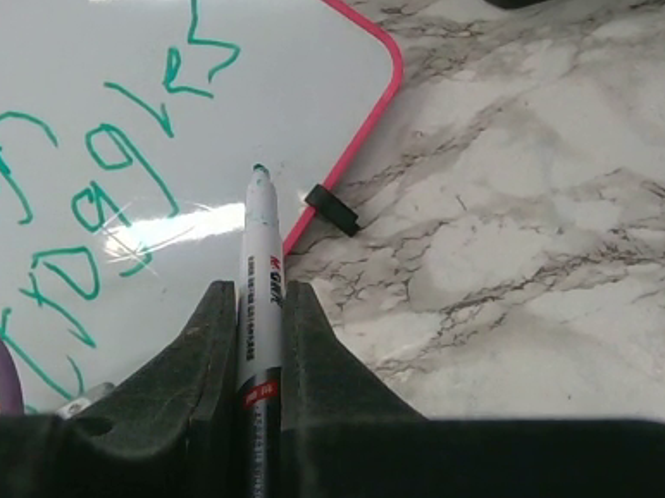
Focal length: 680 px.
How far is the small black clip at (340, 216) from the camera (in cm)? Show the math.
True size ~ 3.7 cm
Endpoints: (310, 191), (357, 230)
Size in the image = sqrt((357 - 310)**2 + (230 - 191)**2) = 61 px
Distance from the camera = focal length * true size / size in the image = 680 * 3.7 / 61 = 41.2 cm
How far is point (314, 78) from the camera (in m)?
0.397
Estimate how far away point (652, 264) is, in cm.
34.4
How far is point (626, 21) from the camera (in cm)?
38.6
